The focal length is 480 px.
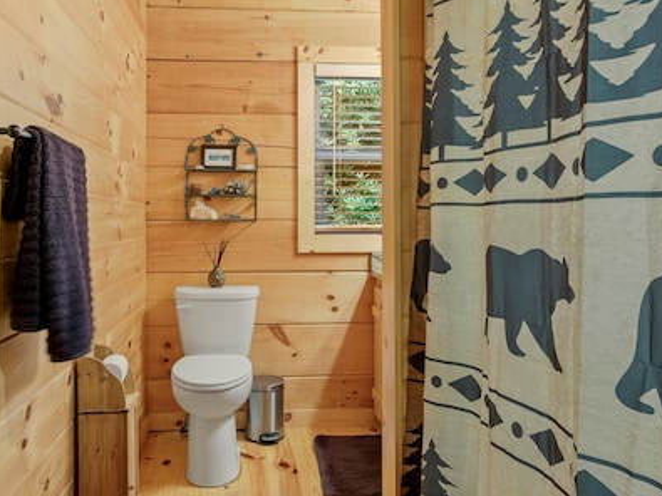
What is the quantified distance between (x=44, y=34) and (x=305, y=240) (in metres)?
1.70

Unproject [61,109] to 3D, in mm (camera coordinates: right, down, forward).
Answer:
(-806, -413, 1347)

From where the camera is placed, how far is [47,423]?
127cm

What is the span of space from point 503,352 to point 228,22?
2368 mm

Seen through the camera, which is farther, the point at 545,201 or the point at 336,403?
the point at 336,403

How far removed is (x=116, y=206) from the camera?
77.2 inches

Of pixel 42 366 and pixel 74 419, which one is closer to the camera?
pixel 42 366

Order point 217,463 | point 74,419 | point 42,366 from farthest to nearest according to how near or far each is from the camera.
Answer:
point 217,463 > point 74,419 > point 42,366

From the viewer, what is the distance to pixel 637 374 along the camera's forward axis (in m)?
0.71

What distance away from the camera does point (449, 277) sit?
1183 mm

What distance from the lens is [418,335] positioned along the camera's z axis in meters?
1.33

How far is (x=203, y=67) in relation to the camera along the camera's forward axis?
102 inches

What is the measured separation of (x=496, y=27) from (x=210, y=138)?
1.90 m

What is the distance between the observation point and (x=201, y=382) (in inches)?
75.5

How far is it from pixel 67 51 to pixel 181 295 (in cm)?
130

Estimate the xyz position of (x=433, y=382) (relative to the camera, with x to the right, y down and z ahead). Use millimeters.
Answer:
(246, 329, 1220)

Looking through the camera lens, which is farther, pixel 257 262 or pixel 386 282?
pixel 257 262

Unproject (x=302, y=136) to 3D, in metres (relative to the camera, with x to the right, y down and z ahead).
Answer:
(-0.17, -0.63, 2.67)

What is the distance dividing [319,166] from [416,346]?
5.26 feet

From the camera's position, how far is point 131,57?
7.26 ft

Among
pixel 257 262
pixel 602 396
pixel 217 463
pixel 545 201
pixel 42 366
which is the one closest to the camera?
pixel 602 396

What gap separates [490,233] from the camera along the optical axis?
3.42 ft

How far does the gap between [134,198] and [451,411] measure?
5.90 ft
